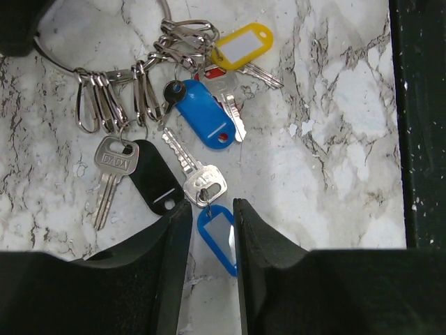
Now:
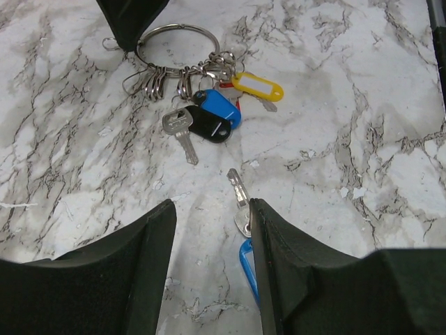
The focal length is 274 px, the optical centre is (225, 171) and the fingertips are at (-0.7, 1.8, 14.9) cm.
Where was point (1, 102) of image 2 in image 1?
out of view
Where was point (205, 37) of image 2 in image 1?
out of view
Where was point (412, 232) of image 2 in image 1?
[355, 159]
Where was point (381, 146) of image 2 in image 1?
[326, 64]
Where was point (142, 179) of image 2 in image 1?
[56, 167]
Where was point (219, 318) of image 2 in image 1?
[192, 293]
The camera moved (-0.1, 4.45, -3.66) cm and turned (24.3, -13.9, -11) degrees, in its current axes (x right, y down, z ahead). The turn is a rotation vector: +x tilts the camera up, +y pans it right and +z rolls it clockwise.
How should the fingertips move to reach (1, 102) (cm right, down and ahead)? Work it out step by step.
In image 1: out of view, so can't triangulate
Depth ~ 23.4 cm
Right of the camera ~ -19.5 cm
Down from the camera ~ -6.0 cm
Offset = (right, down, depth) - fingertips = (-19.5, -6.0, 23.4) - (-0.7, 1.8, 14.9) = (-18.8, -7.8, 8.5) cm
Between the fingers? no
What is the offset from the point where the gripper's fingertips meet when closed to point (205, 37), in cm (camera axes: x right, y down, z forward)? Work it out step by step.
In image 1: out of view, so can't triangulate
Depth ~ 28.8 cm
Right of the camera ~ -2.2 cm
Down from the camera ~ -14.2 cm
Offset = (right, down, depth) - fingertips = (-2.2, -14.2, 28.8) - (-0.7, 1.8, 14.9) = (-1.5, -16.0, 13.9) cm
Between the fingers? no
